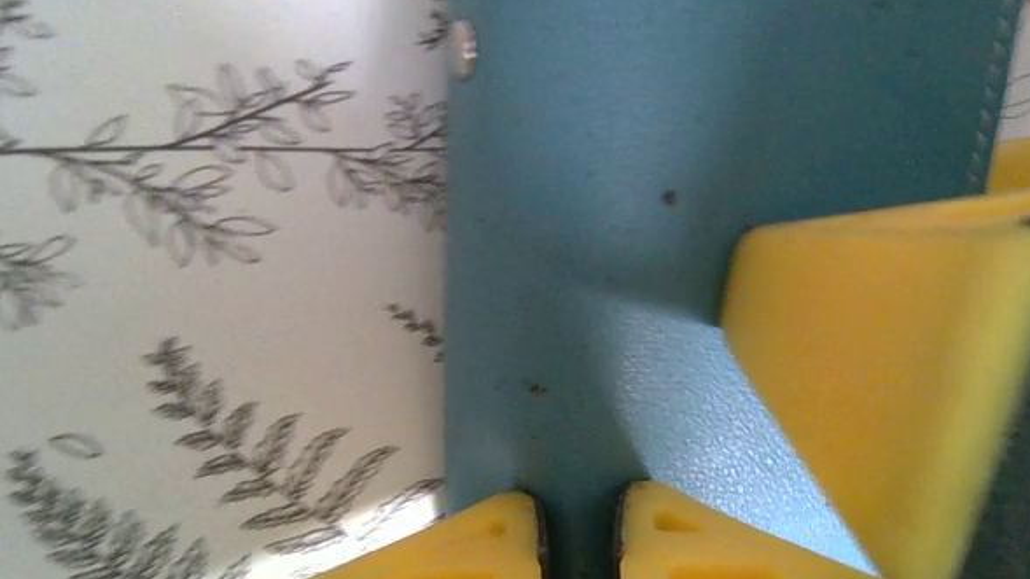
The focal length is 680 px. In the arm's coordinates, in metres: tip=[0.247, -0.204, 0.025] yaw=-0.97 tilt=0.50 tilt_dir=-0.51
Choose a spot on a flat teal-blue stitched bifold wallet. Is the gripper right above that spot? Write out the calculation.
Flat teal-blue stitched bifold wallet: at (700, 114)
Going straight down, the gripper lands at: (578, 521)
Gap right in the image ~ 0.012 m
Gap up in the image ~ 0.054 m
Image right, in the arm's axes = (cos(yaw), sin(yaw)) = (cos(-0.97), sin(-0.97)) = (0.565, -0.825)
Image up, in the arm's axes = (-sin(yaw), cos(yaw)) = (0.825, 0.565)
Move = gap right * image right + gap up * image up = 0.012 * (0.565, -0.825) + 0.054 * (0.825, 0.565) = (0.051, 0.021) m
Target = tip + move = (0.247, -0.204) + (0.051, 0.021) = (0.298, -0.183) m
Length of the move = sqrt(0.051**2 + 0.021**2) = 0.055 m
Lined up (within 0.02 m)? 0.055 >= 0.02, so no
